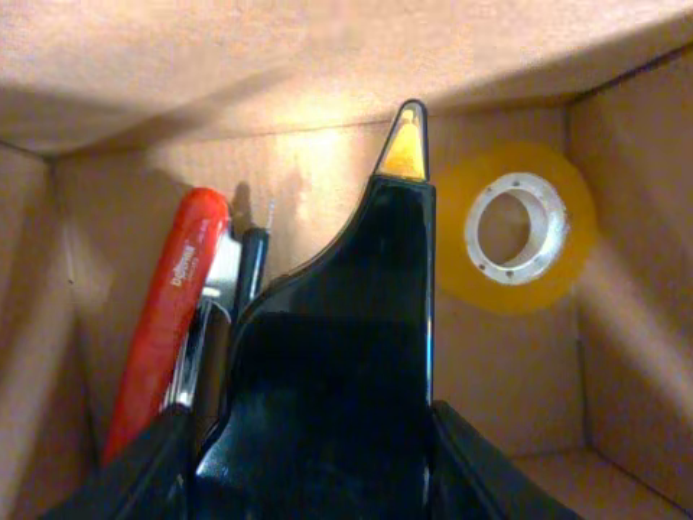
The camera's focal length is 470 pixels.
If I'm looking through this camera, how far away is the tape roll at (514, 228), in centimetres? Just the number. 17.8
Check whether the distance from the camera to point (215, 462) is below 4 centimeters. No.
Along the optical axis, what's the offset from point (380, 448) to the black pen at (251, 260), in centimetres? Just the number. 7.1
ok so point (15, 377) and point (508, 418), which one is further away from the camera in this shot point (508, 418)
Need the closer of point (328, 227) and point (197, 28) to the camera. point (197, 28)
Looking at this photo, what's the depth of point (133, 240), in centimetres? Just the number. 16.0
